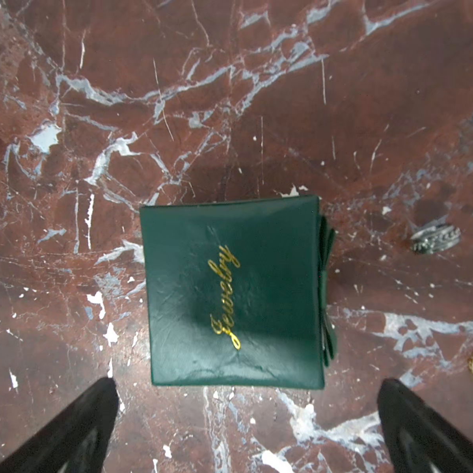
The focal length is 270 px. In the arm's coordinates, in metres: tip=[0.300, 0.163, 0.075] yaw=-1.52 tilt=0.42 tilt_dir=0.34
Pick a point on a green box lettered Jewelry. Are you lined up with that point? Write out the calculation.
Green box lettered Jewelry: pixel (231, 291)
Going straight down, the gripper lands at: (253, 352)
Offset right in the image ≈ -0.010 m
Offset up in the image ≈ 0.027 m
Image right, in the arm's axes = (cos(yaw), sin(yaw)) = (cos(-1.52), sin(-1.52)) = (0.051, -0.999)
Image up, in the arm's axes = (-sin(yaw), cos(yaw)) = (0.999, 0.051)
Move = offset right × image right + offset up × image up = -0.010 × (0.051, -0.999) + 0.027 × (0.999, 0.051) = (0.026, 0.011) m
Goal = tip + move = (0.300, 0.163) + (0.026, 0.011) = (0.326, 0.174) m
Length of the move = √(0.026² + 0.011²) = 0.028 m
Lined up (within 0.02 m)? 0.028 ≥ 0.02, so no
